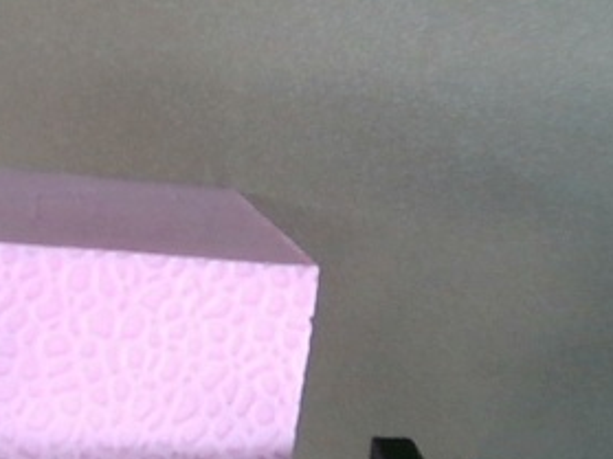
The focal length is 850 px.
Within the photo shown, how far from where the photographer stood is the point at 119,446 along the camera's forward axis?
119mm

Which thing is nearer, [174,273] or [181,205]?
[174,273]

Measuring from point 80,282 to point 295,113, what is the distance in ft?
0.285

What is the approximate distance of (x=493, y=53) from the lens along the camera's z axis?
198 mm

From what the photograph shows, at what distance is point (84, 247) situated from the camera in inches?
4.53

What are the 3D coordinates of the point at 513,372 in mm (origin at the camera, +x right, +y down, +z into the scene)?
(49, 34, 219)

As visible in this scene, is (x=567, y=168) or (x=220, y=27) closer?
(x=220, y=27)

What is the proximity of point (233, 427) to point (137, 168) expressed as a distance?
76mm

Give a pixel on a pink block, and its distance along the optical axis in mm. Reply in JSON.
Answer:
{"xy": [108, 398], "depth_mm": 117}

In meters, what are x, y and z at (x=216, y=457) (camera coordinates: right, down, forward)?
(-0.013, 0.032, 0.124)

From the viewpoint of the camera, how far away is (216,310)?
0.119 meters

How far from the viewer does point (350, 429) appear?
0.210 metres

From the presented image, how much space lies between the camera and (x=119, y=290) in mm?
115

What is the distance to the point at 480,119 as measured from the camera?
0.658 ft

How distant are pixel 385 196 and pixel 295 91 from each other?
0.032 metres

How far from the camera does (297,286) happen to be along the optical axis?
0.398 feet

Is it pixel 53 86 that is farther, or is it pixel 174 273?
pixel 53 86

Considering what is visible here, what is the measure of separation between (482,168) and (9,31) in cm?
11.0
